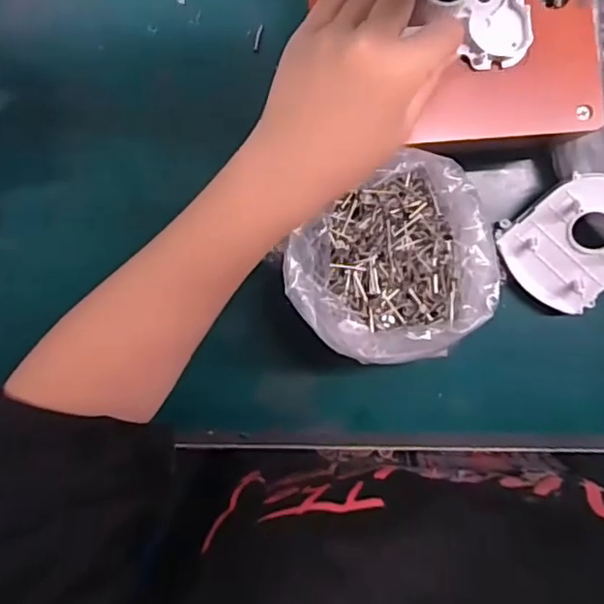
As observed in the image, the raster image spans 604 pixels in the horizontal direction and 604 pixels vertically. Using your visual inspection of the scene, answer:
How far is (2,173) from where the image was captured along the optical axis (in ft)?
1.28

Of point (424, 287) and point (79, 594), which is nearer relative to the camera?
point (79, 594)

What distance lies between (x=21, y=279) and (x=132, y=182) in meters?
0.10

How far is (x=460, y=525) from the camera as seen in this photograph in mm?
279

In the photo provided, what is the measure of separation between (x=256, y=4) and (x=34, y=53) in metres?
0.15

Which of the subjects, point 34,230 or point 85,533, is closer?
point 85,533

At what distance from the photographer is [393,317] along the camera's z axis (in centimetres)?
31.4

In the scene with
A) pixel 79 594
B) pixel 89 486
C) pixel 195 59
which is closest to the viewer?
pixel 79 594

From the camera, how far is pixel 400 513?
0.28 metres

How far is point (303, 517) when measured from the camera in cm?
27.6

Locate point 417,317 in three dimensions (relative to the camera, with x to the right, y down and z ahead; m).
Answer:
(0.059, 0.006, 0.314)

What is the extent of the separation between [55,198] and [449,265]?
26.0 cm

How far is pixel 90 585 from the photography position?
26.1 centimetres

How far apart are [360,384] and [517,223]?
14.0 cm

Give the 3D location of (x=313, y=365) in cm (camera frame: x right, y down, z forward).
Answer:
(0.6, 3.7, 38.5)

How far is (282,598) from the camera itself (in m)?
0.25

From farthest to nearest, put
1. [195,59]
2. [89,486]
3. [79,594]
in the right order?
[195,59]
[89,486]
[79,594]

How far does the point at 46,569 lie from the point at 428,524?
161 mm

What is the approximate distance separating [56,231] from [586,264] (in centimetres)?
33.6

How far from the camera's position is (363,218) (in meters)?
0.32

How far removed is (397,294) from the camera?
1.033 feet

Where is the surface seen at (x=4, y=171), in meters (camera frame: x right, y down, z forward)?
(-0.202, -0.089, 0.390)

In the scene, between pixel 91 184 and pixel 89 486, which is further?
pixel 91 184
